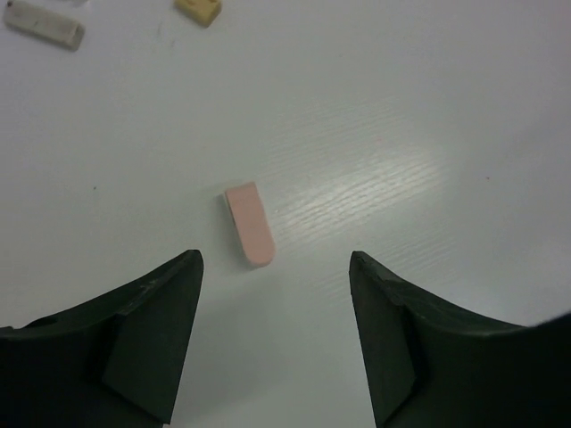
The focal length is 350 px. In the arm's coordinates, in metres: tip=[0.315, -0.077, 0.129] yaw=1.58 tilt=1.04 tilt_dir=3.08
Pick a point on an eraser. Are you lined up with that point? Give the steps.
Eraser: pixel (249, 223)
Going straight down, the gripper lands at: (263, 262)
Error right in the picture ~ -0.010 m
Error up in the picture ~ 0.027 m
Picture right, in the arm's axes = (cos(yaw), sin(yaw)) = (cos(1.58), sin(1.58)) = (-0.009, 1.000)
Picture up, in the arm's axes = (-sin(yaw), cos(yaw)) = (-1.000, -0.009)
Move = error right * picture right + error up * picture up = -0.010 * (-0.009, 1.000) + 0.027 * (-1.000, -0.009) = (-0.027, -0.010) m
New position = tip + move = (0.315, -0.077) + (-0.027, -0.010) = (0.288, -0.087) m
Length of the move = sqrt((-0.027)**2 + (-0.010)**2) = 0.029 m
Lined up (within 0.02 m)? 0.029 >= 0.02, so no
